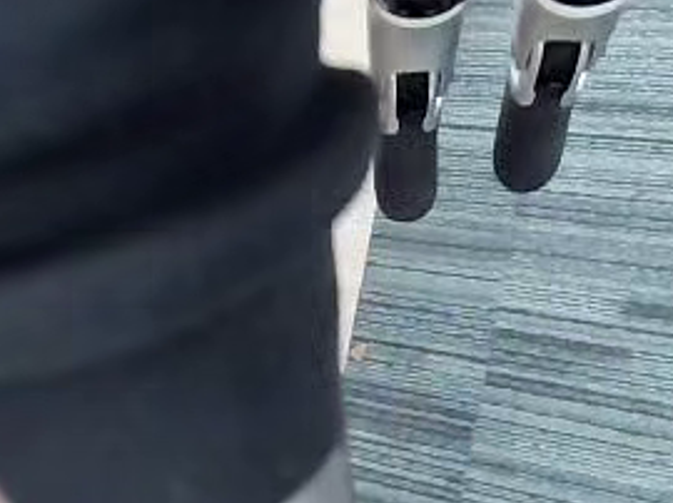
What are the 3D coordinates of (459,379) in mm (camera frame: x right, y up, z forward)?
(97, -101, 592)

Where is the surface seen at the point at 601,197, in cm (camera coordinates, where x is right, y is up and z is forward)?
(19.5, 3.7, 58.5)

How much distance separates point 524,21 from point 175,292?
121 mm

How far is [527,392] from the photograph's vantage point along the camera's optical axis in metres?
0.575

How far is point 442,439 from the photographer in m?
0.587

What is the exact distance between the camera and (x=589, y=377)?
0.565 meters

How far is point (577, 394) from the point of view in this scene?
1.852ft

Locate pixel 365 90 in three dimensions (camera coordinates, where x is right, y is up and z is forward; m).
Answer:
(0.002, 0.012, 0.059)

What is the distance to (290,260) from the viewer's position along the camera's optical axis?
0.054 m

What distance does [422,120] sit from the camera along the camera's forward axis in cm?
17.3

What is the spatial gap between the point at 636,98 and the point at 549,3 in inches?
19.26

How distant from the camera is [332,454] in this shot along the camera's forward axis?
63 mm

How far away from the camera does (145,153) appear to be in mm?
47

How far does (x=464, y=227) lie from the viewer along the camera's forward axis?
61.1 cm

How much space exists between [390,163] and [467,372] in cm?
42.9

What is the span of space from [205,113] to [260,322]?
0.049 ft

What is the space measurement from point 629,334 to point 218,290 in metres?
0.560

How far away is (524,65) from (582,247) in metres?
0.451
